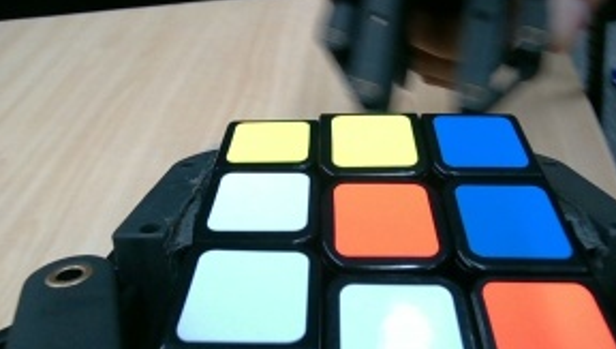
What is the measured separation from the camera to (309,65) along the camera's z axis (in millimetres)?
384

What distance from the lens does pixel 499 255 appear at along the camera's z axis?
0.067m

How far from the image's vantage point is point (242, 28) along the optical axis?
1.472 feet

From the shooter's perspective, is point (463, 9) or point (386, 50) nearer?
point (386, 50)

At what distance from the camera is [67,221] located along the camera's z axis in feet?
0.992

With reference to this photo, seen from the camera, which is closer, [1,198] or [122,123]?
[1,198]

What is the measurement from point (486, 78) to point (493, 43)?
10mm

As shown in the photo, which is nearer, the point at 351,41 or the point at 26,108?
the point at 351,41

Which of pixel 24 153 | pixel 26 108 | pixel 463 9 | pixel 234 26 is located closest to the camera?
pixel 463 9

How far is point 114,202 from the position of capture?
0.308 m

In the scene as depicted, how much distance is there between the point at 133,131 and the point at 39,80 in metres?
0.152

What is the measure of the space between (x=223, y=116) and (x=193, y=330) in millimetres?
303

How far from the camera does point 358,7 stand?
153mm

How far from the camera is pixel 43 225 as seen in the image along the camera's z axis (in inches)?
11.97

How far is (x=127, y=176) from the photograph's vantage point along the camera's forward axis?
1.063 feet

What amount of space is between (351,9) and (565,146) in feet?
0.621

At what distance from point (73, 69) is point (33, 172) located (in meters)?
0.139

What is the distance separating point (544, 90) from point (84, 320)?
1.064 ft

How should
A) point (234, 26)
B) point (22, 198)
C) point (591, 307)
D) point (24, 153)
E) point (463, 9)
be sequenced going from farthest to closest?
1. point (234, 26)
2. point (24, 153)
3. point (22, 198)
4. point (463, 9)
5. point (591, 307)

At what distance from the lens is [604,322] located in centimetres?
5.9

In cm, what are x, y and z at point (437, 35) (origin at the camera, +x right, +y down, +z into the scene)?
(4.9, -5.3, 17.6)

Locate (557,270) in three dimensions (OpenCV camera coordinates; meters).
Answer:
(0.036, 0.014, 0.065)

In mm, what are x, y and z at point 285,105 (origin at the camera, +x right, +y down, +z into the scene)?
(-16, -51, 350)
